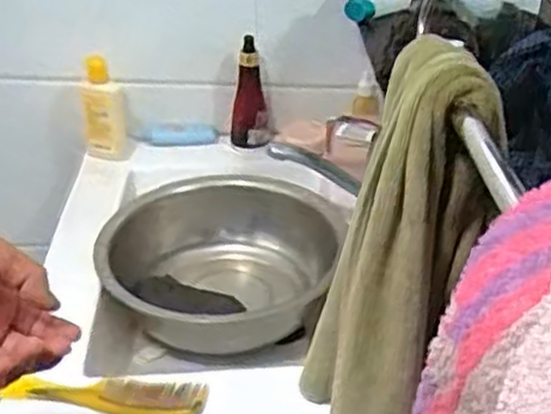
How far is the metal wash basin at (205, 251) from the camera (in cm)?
98.5
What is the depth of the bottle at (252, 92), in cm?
113.0
